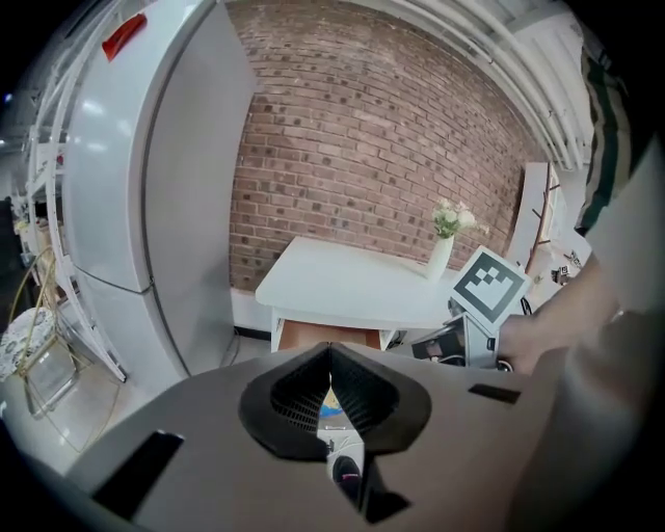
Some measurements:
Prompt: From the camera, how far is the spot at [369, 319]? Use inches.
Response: It's 13.1 inches away.

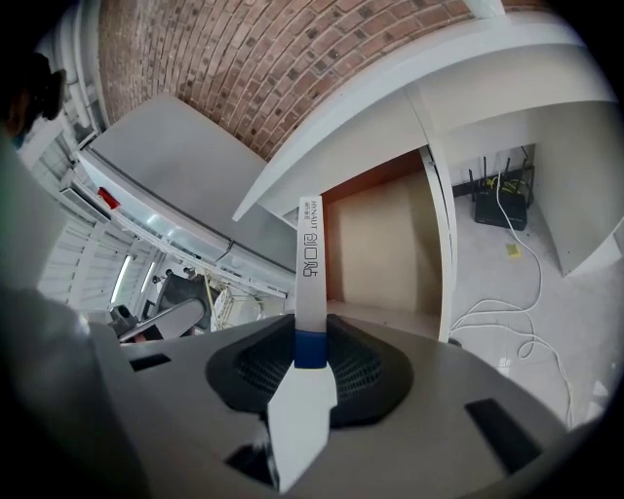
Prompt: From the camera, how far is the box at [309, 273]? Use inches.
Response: It's 4.6 inches away.

